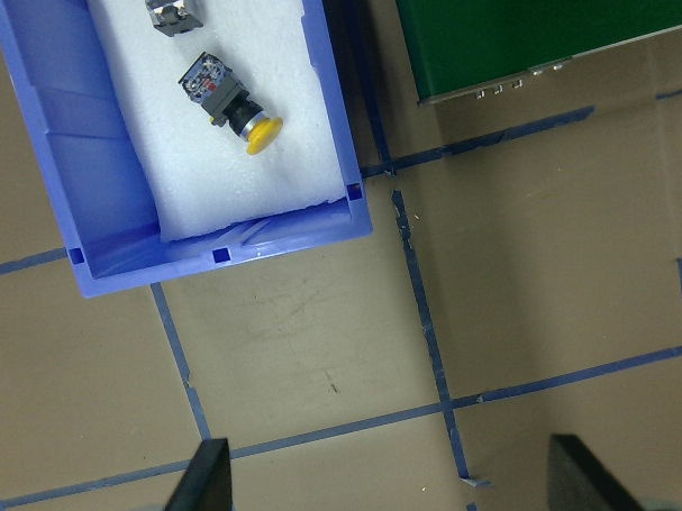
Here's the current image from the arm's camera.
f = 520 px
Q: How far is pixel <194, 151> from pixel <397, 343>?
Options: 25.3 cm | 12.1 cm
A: 25.3 cm
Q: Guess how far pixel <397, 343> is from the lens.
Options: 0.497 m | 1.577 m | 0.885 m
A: 0.497 m
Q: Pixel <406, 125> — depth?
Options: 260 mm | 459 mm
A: 459 mm
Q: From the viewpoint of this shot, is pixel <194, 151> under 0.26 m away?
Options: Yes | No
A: No
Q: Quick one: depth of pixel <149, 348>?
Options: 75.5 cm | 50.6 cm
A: 50.6 cm
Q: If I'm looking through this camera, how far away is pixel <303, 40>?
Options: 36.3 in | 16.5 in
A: 16.5 in
